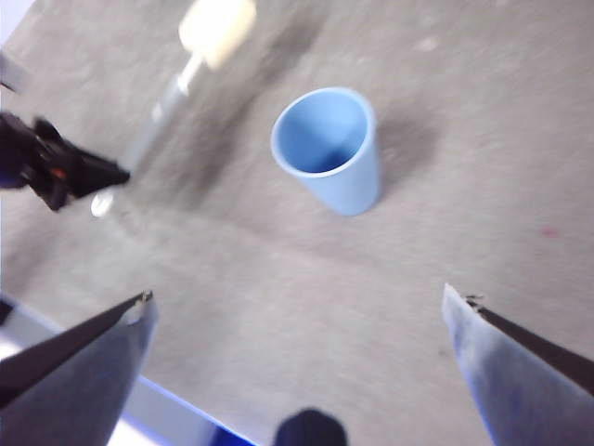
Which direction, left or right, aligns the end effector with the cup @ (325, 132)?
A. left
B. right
B. right
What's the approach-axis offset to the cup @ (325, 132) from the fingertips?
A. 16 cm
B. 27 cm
B. 27 cm
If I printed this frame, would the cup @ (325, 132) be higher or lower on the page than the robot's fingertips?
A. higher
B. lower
A. higher
